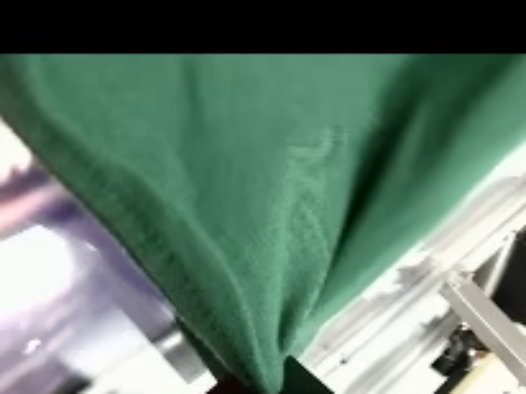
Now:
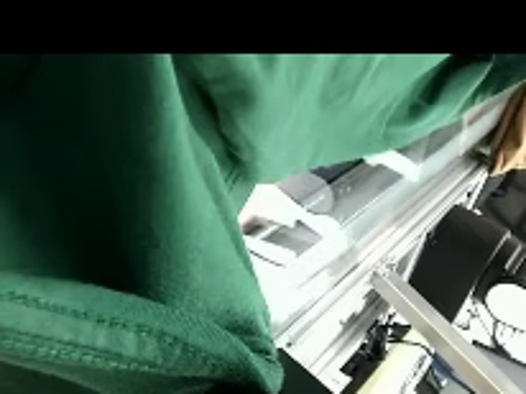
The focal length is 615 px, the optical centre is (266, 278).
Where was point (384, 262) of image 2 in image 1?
[458, 269]
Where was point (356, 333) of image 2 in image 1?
[437, 338]
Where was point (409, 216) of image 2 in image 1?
[492, 217]
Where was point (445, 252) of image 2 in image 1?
out of view
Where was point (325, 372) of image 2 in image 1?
[400, 380]
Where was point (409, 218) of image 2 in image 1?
[492, 220]
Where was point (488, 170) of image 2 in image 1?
out of view
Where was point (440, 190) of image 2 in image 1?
out of view
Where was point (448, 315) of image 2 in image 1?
out of view
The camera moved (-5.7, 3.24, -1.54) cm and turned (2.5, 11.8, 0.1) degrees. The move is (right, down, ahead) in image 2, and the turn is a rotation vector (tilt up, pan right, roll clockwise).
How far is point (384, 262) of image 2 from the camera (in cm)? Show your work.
In image 1: (458, 269)
Lens distortion: small
Without the rotation = (458, 269) rotated by (-2.5, -11.8, -0.1) degrees = (326, 296)
Parallax in x = 326 - 384 = -58 px
Pixels from centre = 326 - 266 = 60 px
Depth = (focal length * move right - pixels from centre * move ahead) / parallax = (615 * (-5.7) - 60 * (-1.54)) / (-58) = (-3505.5 - (-92.4)) / (-58) = -3413.1 / (-58) = 58.8 cm
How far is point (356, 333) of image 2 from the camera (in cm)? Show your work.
In image 1: (437, 338)
Lens distortion: small
Without the rotation = (437, 338) rotated by (-2.5, -11.8, -0.1) degrees = (307, 363)
Parallax in x = 307 - 356 = -49 px
Pixels from centre = 307 - 266 = 41 px
Depth = (focal length * move right - pixels from centre * move ahead) / parallax = (615 * (-5.7) - 41 * (-1.54)) / (-49) = (-3505.5 - (-63.14)) / (-49) = -3442.36 / (-49) = 70.3 cm
